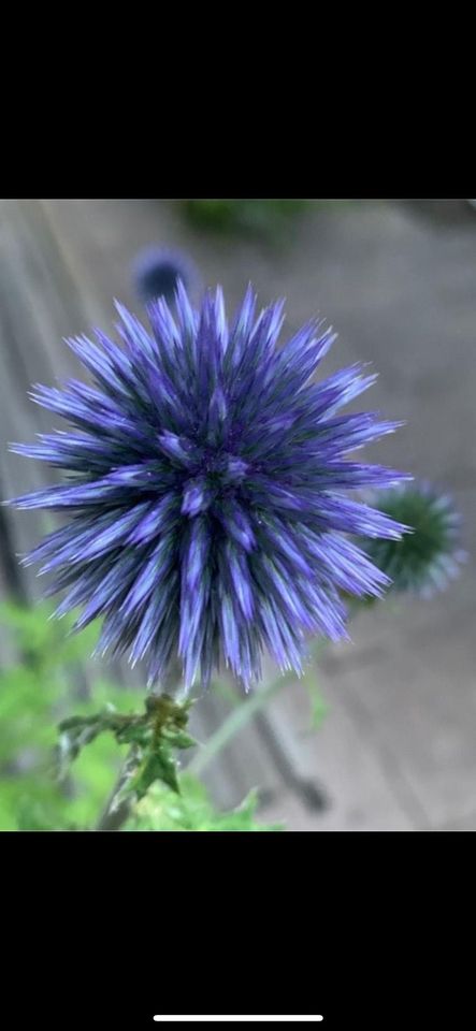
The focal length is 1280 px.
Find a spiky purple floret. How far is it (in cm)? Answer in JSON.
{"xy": [210, 490], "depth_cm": 13.2}
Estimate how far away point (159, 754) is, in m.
0.137
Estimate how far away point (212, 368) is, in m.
0.137
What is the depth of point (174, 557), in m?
0.134
